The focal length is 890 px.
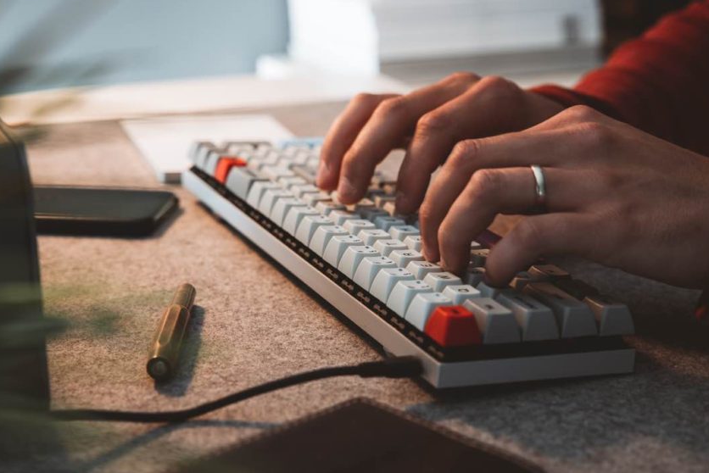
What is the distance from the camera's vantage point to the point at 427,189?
565mm

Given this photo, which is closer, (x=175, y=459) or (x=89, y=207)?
(x=175, y=459)

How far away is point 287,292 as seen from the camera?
1.87ft

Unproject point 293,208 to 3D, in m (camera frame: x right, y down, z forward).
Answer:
(-0.04, -0.02, 0.61)

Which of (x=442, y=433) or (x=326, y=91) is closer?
(x=442, y=433)

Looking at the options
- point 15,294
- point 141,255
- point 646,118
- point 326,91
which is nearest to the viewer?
point 15,294

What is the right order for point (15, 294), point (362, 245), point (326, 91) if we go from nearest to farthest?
1. point (15, 294)
2. point (362, 245)
3. point (326, 91)

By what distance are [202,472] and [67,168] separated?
579 mm

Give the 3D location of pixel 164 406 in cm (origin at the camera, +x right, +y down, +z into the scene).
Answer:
(-9, 8, 42)

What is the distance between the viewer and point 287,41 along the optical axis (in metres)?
1.97

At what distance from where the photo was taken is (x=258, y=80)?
4.28 ft

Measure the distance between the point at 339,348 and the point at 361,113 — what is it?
0.82 ft

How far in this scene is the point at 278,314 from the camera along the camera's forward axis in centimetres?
53

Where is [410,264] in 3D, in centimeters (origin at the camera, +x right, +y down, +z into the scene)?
(3, 2, 50)

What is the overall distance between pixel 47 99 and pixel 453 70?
1.15m

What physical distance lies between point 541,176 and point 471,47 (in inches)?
38.7

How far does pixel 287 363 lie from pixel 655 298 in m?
0.26

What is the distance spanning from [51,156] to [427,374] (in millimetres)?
588

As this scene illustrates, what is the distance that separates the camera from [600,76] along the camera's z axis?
2.93ft

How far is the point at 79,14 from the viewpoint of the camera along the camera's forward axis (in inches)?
10.0

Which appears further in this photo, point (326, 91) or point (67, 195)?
point (326, 91)

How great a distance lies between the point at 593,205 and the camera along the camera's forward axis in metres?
0.50

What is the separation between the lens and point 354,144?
65 centimetres
